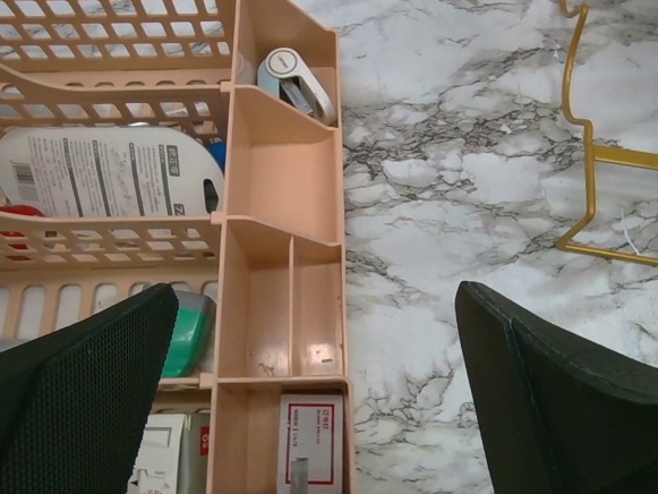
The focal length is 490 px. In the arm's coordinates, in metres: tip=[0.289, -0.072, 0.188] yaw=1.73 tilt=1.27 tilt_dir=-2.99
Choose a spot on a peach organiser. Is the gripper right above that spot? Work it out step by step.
Peach organiser: at (2, 44)
Spot straight below the gripper: (321, 365)
Offset right in the image ≈ -0.231 m
Offset up in the image ≈ 0.221 m
Image right, in the arm's axes = (cos(yaw), sin(yaw)) = (cos(1.73), sin(1.73)) = (-0.159, 0.987)
Image up, in the arm's axes = (-sin(yaw), cos(yaw)) = (-0.987, -0.159)
Move = offset right × image right + offset up × image up = -0.231 × (-0.159, 0.987) + 0.221 × (-0.987, -0.159) = (-0.181, -0.263) m
Target = tip + move = (0.289, -0.072) + (-0.181, -0.263) = (0.108, -0.335) m
Distance to move = √((-0.181)² + (-0.263)²) = 0.319 m
Lined up (within 0.02 m)? 0.319 ≥ 0.02, so no
